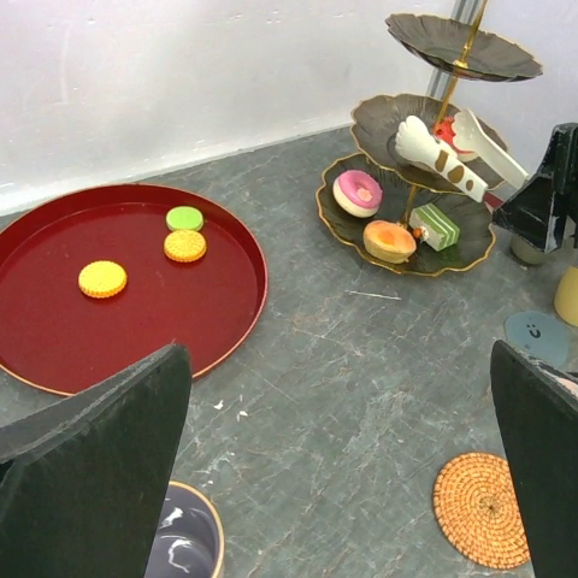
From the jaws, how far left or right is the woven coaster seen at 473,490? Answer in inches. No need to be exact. Roughly 5 in to the right for the woven coaster seen at 473,490.
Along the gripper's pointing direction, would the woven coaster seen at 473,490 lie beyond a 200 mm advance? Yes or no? No
